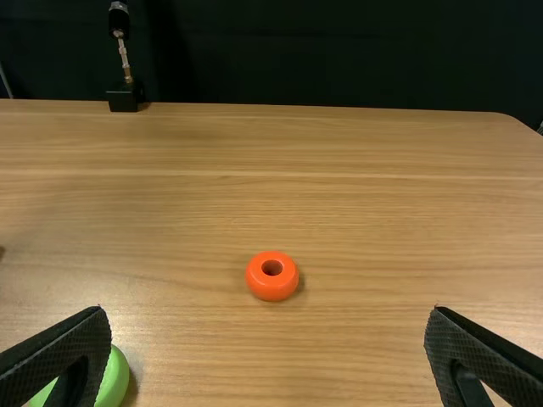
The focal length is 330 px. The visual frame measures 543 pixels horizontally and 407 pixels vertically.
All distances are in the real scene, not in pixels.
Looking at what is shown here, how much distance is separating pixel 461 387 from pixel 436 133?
53.0 centimetres

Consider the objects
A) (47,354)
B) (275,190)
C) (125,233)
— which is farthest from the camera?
(275,190)

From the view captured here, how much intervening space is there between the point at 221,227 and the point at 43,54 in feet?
2.11

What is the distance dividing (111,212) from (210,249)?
4.84 inches

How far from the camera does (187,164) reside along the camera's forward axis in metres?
0.43

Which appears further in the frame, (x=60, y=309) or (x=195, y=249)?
(x=195, y=249)

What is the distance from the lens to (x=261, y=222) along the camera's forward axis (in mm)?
343

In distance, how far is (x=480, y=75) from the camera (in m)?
0.66

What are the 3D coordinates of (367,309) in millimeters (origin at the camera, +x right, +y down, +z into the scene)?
(82, 84, 264)

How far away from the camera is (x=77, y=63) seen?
0.69m

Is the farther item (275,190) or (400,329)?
(275,190)

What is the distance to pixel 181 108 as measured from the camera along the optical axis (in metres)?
0.57

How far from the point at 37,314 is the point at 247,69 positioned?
58.1 cm

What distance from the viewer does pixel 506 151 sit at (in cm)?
48.9

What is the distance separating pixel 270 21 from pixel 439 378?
0.67 meters

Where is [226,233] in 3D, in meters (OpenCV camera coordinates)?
(-0.040, 0.029, 0.328)

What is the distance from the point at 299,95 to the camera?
707mm

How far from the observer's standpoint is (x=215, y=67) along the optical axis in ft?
2.24

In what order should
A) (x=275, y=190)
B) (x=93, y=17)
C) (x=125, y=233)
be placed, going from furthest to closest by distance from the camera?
(x=93, y=17), (x=275, y=190), (x=125, y=233)

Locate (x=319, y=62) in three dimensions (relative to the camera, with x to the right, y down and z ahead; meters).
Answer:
(0.108, -0.290, 0.665)

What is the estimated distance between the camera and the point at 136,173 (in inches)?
16.06

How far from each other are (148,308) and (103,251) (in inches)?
3.30

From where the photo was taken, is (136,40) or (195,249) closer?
(195,249)
